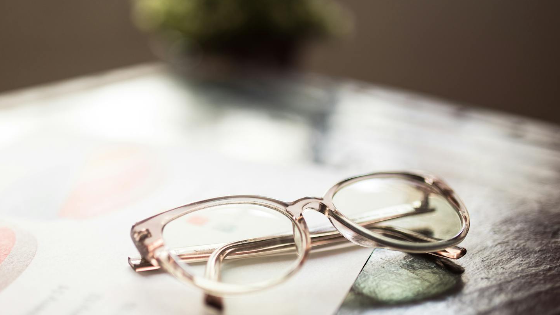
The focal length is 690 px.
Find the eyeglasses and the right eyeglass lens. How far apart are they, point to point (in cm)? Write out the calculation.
Eyeglasses: at (285, 234), depth ≈ 26.2 cm
Right eyeglass lens: at (233, 244), depth ≈ 25.6 cm
Difference across the image ≈ 2.0 cm
Depth difference = 26.2 - 25.6 = 0.6 cm
Total distance = √(difference across the image² + depth difference²) = √(2.0² + 0.6²) = 2.1 cm
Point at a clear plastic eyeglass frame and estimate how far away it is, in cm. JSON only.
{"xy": [302, 234], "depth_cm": 25.1}
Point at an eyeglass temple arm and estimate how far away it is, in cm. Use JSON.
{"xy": [317, 239], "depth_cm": 26.3}
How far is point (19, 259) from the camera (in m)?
0.25
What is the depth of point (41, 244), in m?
0.27
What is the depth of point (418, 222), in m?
0.28
